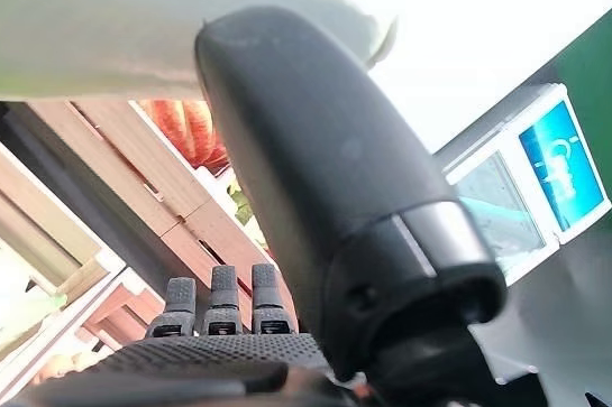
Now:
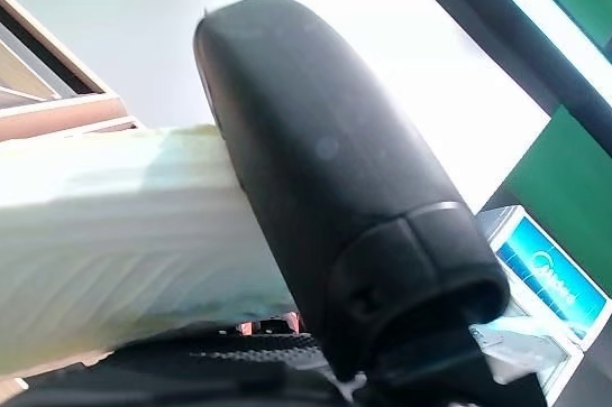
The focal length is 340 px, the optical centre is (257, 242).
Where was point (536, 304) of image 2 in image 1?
[535, 193]
